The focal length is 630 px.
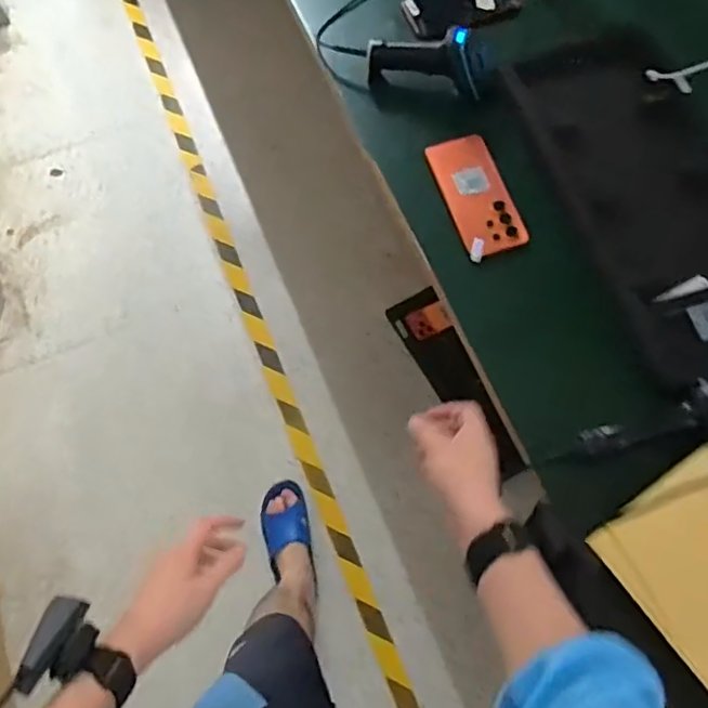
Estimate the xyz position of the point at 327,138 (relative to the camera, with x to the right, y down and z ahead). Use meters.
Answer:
(-0.069, -0.559, 1.632)

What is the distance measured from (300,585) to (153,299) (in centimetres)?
77.4

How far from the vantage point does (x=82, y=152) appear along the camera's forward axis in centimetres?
173.4

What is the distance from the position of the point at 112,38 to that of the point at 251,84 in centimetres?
44.6

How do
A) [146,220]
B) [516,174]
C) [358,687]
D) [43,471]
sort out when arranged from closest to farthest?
[516,174] < [358,687] < [43,471] < [146,220]

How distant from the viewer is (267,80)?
5.573 ft

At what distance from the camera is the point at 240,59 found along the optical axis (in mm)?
1742

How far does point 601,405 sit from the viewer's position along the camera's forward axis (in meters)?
0.748

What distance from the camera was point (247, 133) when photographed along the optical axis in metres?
1.753

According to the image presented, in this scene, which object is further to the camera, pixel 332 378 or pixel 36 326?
pixel 332 378

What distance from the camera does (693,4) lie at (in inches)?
50.59

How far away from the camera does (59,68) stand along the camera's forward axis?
1793mm

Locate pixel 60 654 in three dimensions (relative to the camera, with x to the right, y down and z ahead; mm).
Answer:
(-219, 224, 469)

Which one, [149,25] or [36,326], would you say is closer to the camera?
[36,326]

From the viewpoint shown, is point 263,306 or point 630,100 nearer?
point 630,100

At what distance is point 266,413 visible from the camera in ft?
4.747

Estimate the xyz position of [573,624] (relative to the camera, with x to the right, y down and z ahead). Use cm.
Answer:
(14.7, 18.1, 42.3)

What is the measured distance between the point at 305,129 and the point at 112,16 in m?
0.703

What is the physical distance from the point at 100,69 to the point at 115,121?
17.4 cm

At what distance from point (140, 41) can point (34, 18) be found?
1.136 feet

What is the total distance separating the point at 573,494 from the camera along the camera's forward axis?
694mm

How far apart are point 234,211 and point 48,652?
128.1 cm

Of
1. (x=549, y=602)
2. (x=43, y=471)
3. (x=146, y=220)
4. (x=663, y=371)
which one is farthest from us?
(x=146, y=220)
